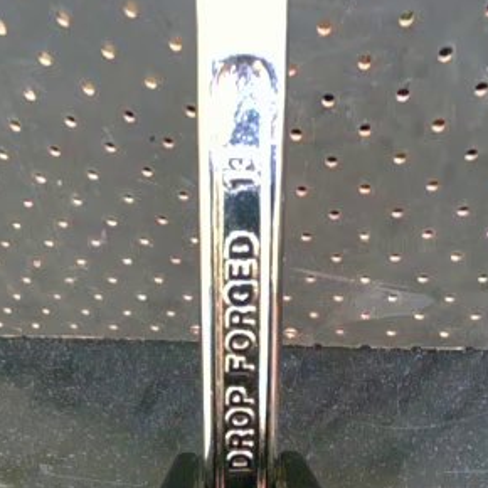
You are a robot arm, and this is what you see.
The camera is 26.5 cm above the table.
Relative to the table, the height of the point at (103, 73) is 15.9 cm.
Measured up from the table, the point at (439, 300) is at 3.7 cm.
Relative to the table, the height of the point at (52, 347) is 0.0 cm.
